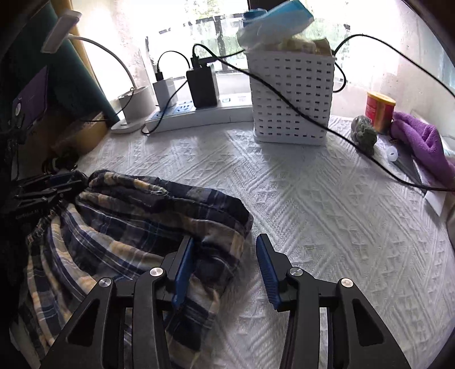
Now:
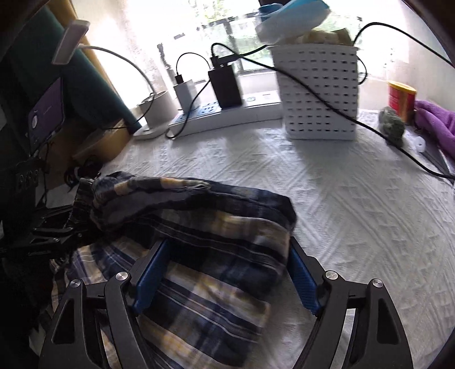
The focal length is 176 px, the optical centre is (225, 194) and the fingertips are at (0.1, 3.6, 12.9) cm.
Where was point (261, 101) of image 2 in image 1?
[235, 103]
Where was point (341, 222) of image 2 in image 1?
[299, 224]
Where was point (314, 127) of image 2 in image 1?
[283, 131]
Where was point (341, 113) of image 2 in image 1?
[311, 120]
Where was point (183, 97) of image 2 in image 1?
[161, 94]
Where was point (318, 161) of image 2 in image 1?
[284, 164]
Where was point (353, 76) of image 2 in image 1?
[327, 85]
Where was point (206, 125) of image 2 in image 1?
[180, 124]
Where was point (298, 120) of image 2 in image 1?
[267, 124]
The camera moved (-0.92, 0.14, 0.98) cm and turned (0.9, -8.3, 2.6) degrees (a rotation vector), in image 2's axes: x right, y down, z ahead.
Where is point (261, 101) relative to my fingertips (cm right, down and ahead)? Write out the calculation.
In image 1: (235, 103)
Lens distortion: too large to triangulate
Depth by eye ≈ 23.7 cm
Right of the camera ≈ 5.4 cm
Down from the camera ≈ -14.1 cm
Offset = (right, down, depth) − fingertips = (5.4, -14.1, 23.7) − (0.1, 3.6, 12.9) = (5.3, -17.7, 10.8) cm
Between the fingers? no
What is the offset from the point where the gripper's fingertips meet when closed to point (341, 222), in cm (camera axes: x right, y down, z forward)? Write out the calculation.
In image 1: (299, 224)
Lens distortion: too large to triangulate
Depth by eye ≈ 11.5 cm
Right of the camera ≈ 9.0 cm
Down from the camera ≈ 2.2 cm
Offset = (right, down, depth) − fingertips = (9.0, 2.2, 11.5) − (0.1, 3.6, 12.9) = (8.9, -1.4, -1.4) cm
Between the fingers? no
